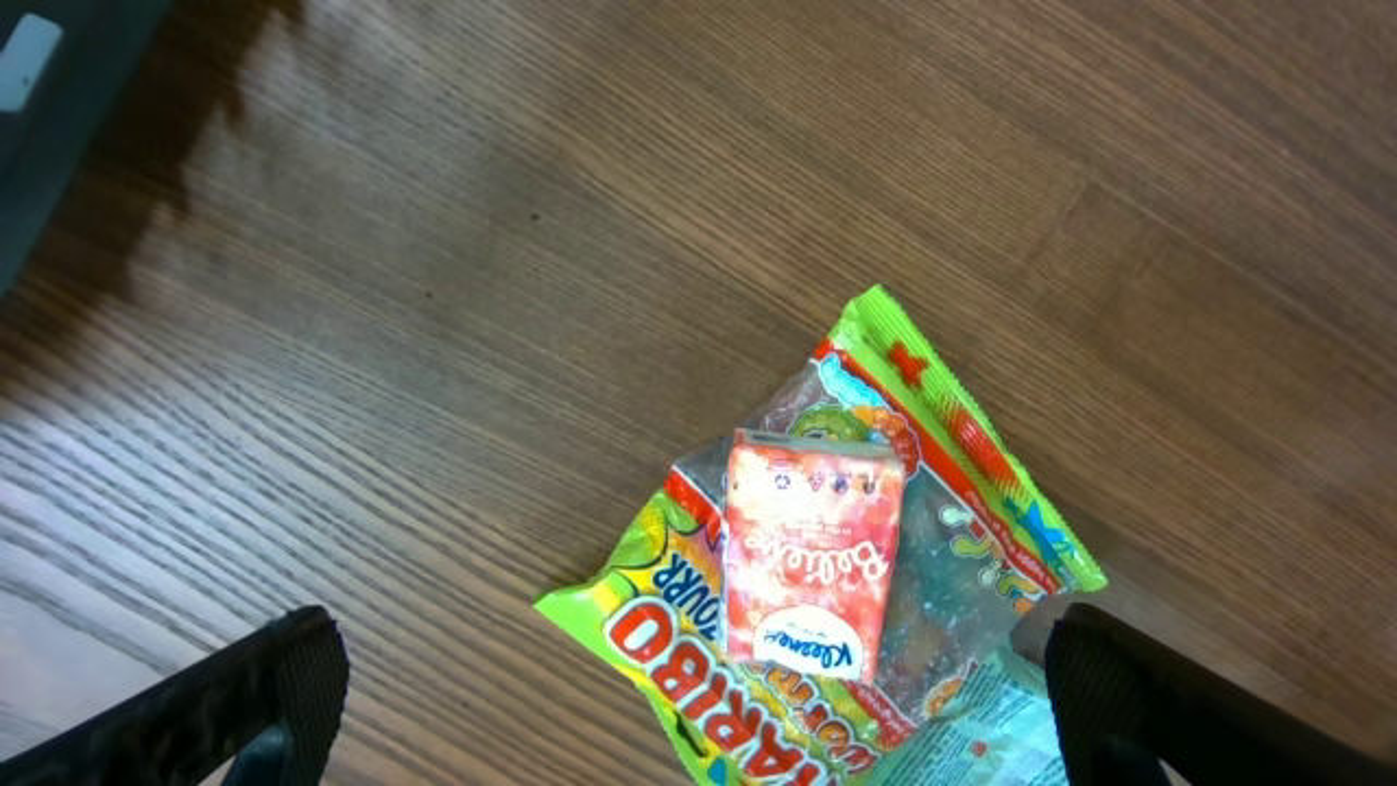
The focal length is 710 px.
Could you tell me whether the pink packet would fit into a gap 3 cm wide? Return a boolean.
false
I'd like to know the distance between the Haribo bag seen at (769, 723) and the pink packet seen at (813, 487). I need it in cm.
9.8 cm
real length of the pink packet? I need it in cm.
Approximately 7.2 cm.
